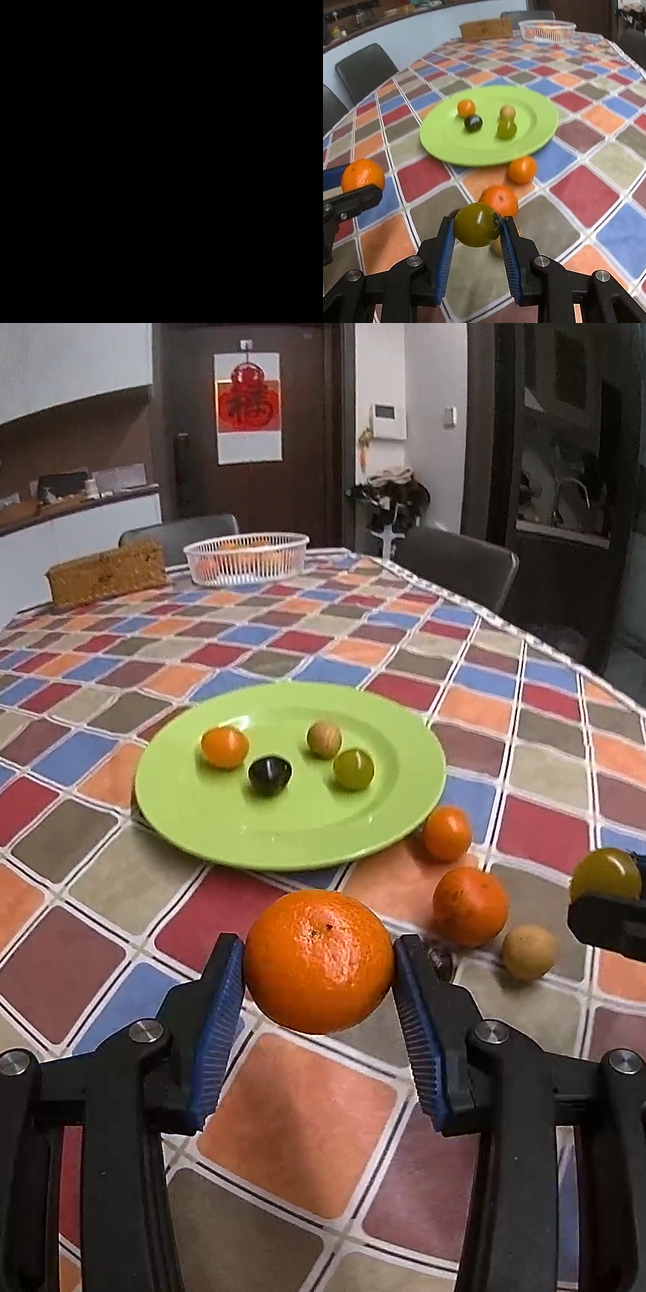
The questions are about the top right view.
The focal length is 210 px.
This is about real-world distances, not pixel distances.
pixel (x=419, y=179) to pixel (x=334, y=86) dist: 1011 millimetres.
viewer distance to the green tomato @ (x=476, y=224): 110 millimetres.
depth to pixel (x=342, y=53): 842 millimetres.
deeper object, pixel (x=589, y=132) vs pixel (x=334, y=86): Pixel (x=334, y=86).
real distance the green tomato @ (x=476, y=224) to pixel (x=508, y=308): 100 millimetres.
